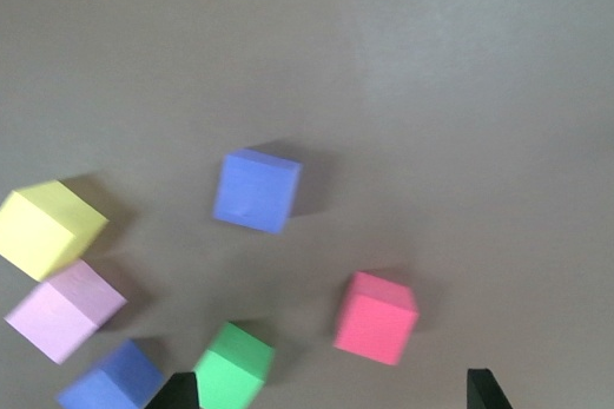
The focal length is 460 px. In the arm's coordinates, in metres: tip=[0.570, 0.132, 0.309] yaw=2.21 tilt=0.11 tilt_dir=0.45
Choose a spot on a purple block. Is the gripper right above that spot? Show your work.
Purple block: at (110, 394)
Where the gripper would land: (355, 204)
Error right in the picture ~ -0.243 m
Error up in the picture ~ -0.178 m
Picture right, in the arm's axes = (cos(yaw), sin(yaw)) = (cos(2.21), sin(2.21)) = (-0.597, 0.803)
Picture up, in the arm's axes = (-sin(yaw), cos(yaw)) = (-0.803, -0.597)
Move = error right * picture right + error up * picture up = -0.243 * (-0.597, 0.803) + (-0.178) * (-0.803, -0.597) = (0.288, -0.089) m
New position = tip + move = (0.570, 0.132) + (0.288, -0.089) = (0.858, 0.043) m
Distance to move = sqrt(0.288**2 + (-0.089)**2) = 0.301 m
Lined up (within 0.02 m)? 0.301 >= 0.02, so no
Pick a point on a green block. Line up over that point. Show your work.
Green block: at (231, 370)
Where the gripper would land: (355, 204)
Error right in the picture ~ -0.121 m
Error up in the picture ~ -0.152 m
Picture right, in the arm's axes = (cos(yaw), sin(yaw)) = (cos(2.21), sin(2.21)) = (-0.597, 0.803)
Picture up, in the arm's axes = (-sin(yaw), cos(yaw)) = (-0.803, -0.597)
Move = error right * picture right + error up * picture up = -0.121 * (-0.597, 0.803) + (-0.152) * (-0.803, -0.597) = (0.194, -0.006) m
New position = tip + move = (0.570, 0.132) + (0.194, -0.006) = (0.764, 0.126) m
Distance to move = sqrt(0.194**2 + (-0.006)**2) = 0.194 m
Lined up already (within 0.02 m)? 0.194 >= 0.02, so no
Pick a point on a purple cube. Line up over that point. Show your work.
Purple cube: at (257, 190)
Where the gripper would land: (355, 204)
Error right in the picture ~ -0.085 m
Error up in the picture ~ 0.025 m
Picture right, in the arm's axes = (cos(yaw), sin(yaw)) = (cos(2.21), sin(2.21)) = (-0.597, 0.803)
Picture up, in the arm's axes = (-sin(yaw), cos(yaw)) = (-0.803, -0.597)
Move = error right * picture right + error up * picture up = -0.085 * (-0.597, 0.803) + 0.025 * (-0.803, -0.597) = (0.031, -0.083) m
New position = tip + move = (0.570, 0.132) + (0.031, -0.083) = (0.601, 0.049) m
Distance to move = sqrt(0.031**2 + (-0.083)**2) = 0.089 m
Lined up already (within 0.02 m)? 0.089 >= 0.02, so no
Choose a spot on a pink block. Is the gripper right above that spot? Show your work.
Pink block: at (380, 311)
Where the gripper would land: (355, 204)
Error right in the picture ~ 0.024 m
Error up in the picture ~ -0.091 m
Picture right, in the arm's axes = (cos(yaw), sin(yaw)) = (cos(2.21), sin(2.21)) = (-0.597, 0.803)
Picture up, in the arm's axes = (-sin(yaw), cos(yaw)) = (-0.803, -0.597)
Move = error right * picture right + error up * picture up = 0.024 * (-0.597, 0.803) + (-0.091) * (-0.803, -0.597) = (0.059, 0.074) m
New position = tip + move = (0.570, 0.132) + (0.059, 0.074) = (0.629, 0.206) m
Distance to move = sqrt(0.059**2 + 0.074**2) = 0.095 m
Lined up (within 0.02 m)? 0.095 >= 0.02, so no
